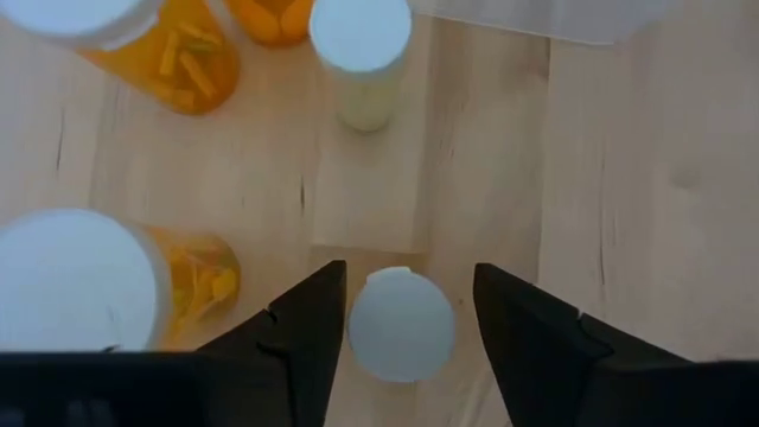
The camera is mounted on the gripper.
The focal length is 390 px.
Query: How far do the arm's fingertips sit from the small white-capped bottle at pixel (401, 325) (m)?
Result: Roughly 0.023 meters
